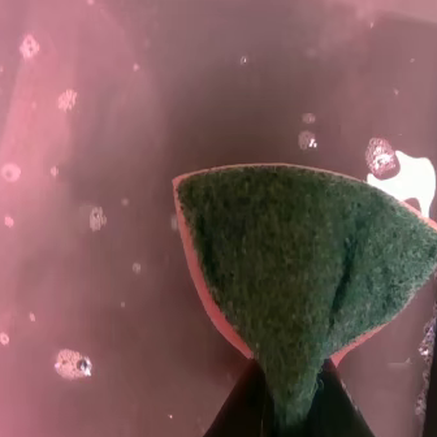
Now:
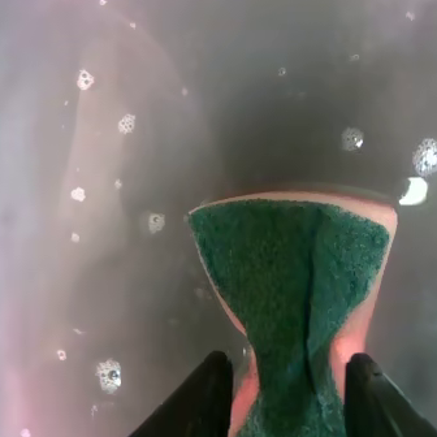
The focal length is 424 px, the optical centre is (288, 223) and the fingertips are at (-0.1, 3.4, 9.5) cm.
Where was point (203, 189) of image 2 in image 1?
[148, 177]
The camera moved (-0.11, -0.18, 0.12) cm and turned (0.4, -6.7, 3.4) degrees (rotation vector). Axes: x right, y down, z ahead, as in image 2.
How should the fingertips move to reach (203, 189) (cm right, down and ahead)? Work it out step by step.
Same point in image 1: (148, 177)
Lens distortion: small
With the camera's turn undone = (148, 177) rotated by (-0.4, 6.7, -3.4) degrees = (199, 188)
Parallax in x = 199 - 203 = -4 px, too small to triangulate
Depth by eye ~ 13.2 cm
Right of the camera = (x - centre x) * depth / focal length = (203 - 288) * 13.2 / 424 = -2.6 cm
Down from the camera = (y - centre y) * depth / focal length = (189 - 223) * 13.2 / 424 = -1.1 cm
From the fingertips = (right, down, depth) - fingertips = (-2.6, -1.1, 13.2) - (-0.1, 3.4, 9.5) = (-2.5, -4.5, 3.7) cm
Would the fingertips close on that exact spot? no
